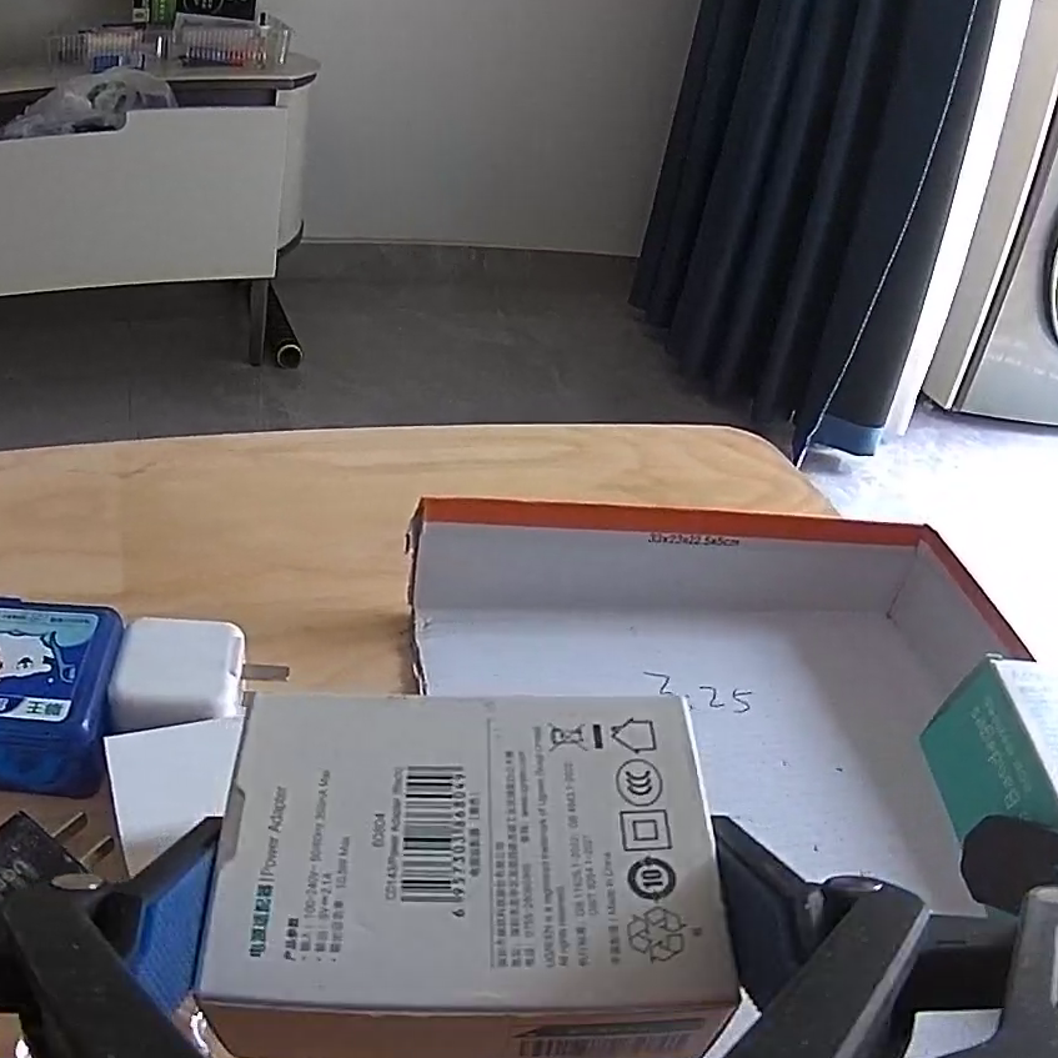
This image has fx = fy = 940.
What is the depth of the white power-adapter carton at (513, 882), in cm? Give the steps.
Physical span ≈ 6.6 cm
Endpoints: (214, 881), (720, 884)
Apparent span = sqrt((720 - 214)^2 + (884 - 881)^2) = 506 px
Distance = focal length * physical span / apparent span = 940 * 6.6 / 506 = 12.3 cm
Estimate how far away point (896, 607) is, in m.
0.332
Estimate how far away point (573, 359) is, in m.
1.287
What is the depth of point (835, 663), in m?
0.311
